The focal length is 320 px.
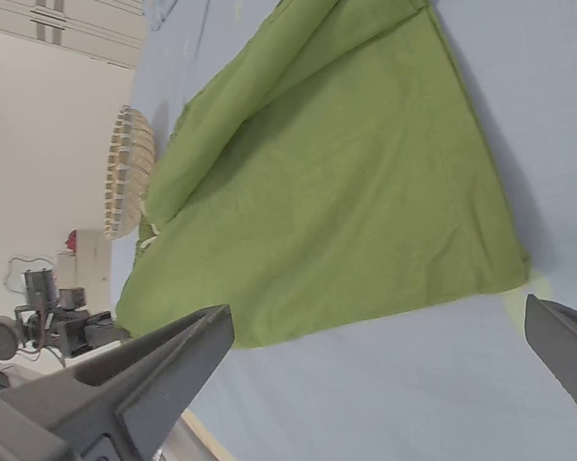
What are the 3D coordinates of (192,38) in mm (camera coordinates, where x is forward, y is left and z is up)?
(528, 197, 343)

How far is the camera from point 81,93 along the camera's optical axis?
7.320ft

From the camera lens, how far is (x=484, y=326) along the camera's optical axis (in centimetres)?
12.7

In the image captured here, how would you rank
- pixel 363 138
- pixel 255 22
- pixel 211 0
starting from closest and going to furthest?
pixel 363 138
pixel 255 22
pixel 211 0

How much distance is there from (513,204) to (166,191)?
322mm

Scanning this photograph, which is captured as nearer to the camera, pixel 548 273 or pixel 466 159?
pixel 548 273

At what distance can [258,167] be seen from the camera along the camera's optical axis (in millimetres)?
271

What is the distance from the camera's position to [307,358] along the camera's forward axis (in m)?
0.233

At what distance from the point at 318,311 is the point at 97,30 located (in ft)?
7.567

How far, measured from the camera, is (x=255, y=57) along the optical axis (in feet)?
0.657

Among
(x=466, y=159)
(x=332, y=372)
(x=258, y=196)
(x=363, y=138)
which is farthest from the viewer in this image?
(x=258, y=196)

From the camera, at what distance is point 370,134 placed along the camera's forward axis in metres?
0.174

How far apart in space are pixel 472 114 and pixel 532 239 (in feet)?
0.208

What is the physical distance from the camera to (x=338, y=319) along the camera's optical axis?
0.196 metres

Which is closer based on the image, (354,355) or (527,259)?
(527,259)

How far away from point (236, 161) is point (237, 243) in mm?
76

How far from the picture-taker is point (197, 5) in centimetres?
55.5

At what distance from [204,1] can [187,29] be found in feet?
0.264

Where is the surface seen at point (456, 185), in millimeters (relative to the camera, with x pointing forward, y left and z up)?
(132, -77, 19)

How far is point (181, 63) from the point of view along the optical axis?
56.5 centimetres

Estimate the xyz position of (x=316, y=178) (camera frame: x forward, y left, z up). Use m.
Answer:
(0.213, -0.019, 0.035)

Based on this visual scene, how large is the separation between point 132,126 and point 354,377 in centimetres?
57.7

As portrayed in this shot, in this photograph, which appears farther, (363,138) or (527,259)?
(363,138)
